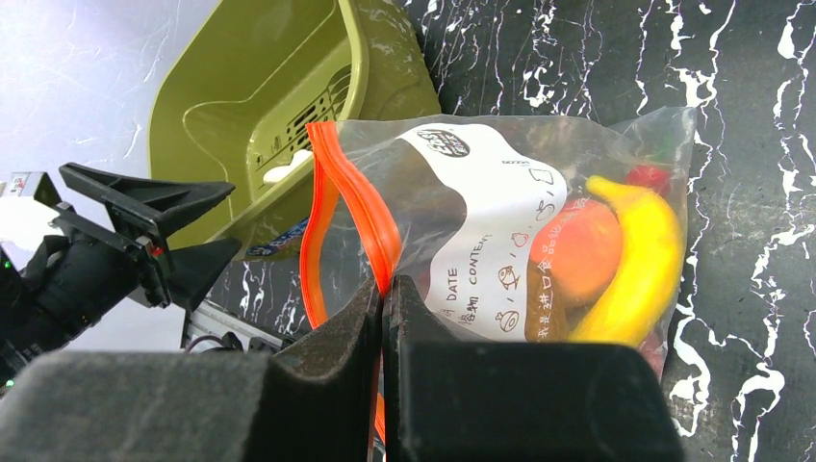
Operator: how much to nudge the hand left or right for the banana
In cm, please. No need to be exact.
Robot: 14 centimetres to the right
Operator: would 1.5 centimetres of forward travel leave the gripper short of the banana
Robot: yes
